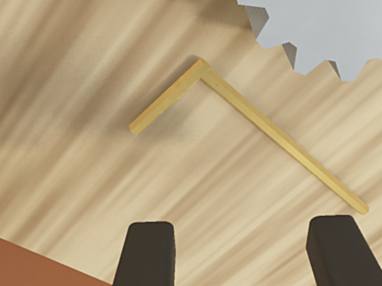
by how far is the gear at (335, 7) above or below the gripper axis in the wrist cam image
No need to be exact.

47 mm up.

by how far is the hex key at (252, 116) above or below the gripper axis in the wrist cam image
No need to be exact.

12 mm up.

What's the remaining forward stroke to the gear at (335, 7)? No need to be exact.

~13 mm.

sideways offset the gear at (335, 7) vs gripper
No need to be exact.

18 mm to the right.

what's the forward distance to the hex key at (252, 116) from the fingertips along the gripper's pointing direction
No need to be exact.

~31 mm.

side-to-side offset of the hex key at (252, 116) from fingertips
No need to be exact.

6 mm to the right.

